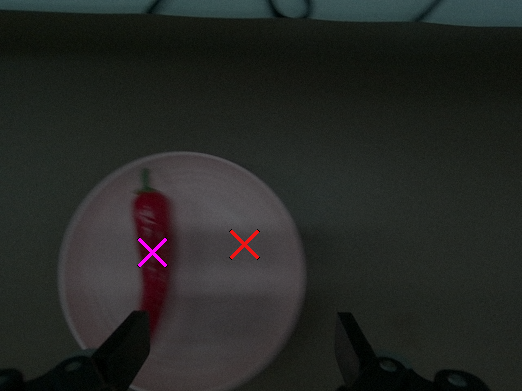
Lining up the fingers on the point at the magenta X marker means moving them eight centimetres to the left and one centimetre up.
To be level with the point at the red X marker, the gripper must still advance twelve centimetres.
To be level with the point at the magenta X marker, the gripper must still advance ten centimetres.
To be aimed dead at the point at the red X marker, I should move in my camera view up.
